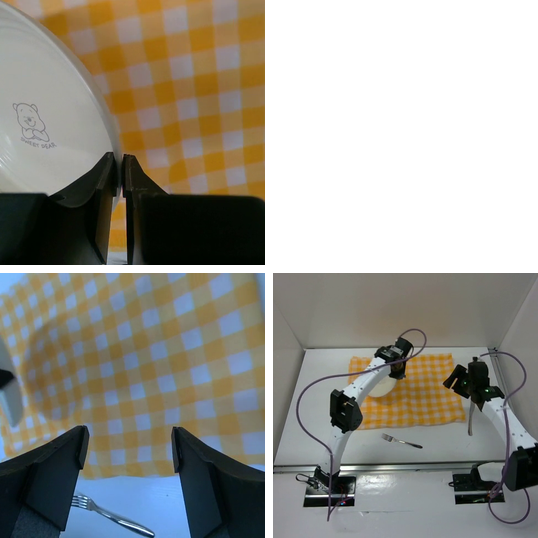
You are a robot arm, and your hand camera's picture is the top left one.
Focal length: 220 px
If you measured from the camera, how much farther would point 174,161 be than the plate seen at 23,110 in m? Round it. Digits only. 0.11
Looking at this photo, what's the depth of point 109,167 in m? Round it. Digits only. 0.12
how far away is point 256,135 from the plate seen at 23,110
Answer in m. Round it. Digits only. 0.26
